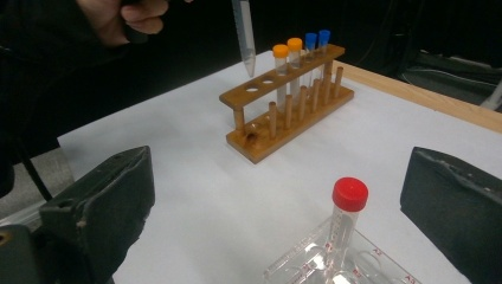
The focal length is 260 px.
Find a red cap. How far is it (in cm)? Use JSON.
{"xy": [351, 189], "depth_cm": 16.0}
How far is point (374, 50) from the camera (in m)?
1.499
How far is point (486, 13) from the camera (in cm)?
162.7
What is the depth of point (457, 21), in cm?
173.2
